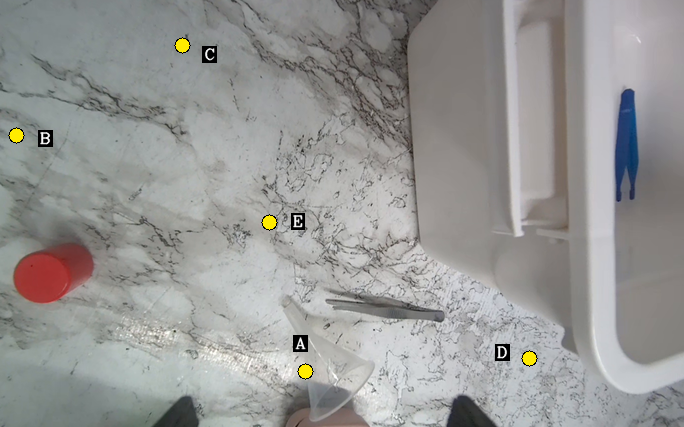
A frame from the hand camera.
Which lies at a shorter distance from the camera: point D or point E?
point E
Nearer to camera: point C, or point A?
point C
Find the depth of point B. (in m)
0.206
